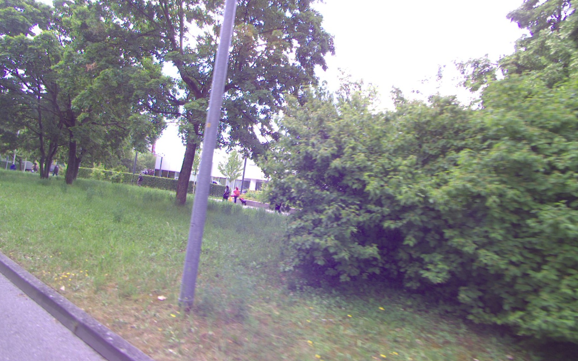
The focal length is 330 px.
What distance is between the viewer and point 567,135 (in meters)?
4.30

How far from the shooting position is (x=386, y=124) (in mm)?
5057

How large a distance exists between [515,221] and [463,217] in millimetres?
520

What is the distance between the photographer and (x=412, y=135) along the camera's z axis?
521 centimetres

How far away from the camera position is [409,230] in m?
4.57

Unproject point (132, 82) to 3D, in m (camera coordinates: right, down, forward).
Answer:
(-4.70, -2.84, 9.86)

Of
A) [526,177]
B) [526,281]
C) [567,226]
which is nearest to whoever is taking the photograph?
[567,226]

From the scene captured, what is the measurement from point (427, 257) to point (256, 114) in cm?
1360

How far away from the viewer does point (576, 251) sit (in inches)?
144

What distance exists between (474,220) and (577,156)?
1.23 meters

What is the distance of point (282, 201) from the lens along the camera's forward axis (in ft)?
18.6

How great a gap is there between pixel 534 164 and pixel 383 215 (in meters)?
1.94

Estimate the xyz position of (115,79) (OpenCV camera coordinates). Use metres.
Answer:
(-5.66, -3.17, 10.67)

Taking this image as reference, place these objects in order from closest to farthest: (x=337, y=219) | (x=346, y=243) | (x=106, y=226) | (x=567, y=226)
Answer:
(x=567, y=226), (x=346, y=243), (x=337, y=219), (x=106, y=226)

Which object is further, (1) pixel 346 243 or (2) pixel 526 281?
(1) pixel 346 243

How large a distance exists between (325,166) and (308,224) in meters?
0.99

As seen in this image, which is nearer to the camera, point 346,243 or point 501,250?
point 501,250

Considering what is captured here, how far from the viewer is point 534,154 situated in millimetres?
4307

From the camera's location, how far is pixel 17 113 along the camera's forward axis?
19982mm

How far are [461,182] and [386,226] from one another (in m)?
1.18

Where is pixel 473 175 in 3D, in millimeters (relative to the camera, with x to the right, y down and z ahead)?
(2208, -59, 3987)

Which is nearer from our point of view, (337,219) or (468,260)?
(468,260)

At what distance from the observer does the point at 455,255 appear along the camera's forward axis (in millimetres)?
4215
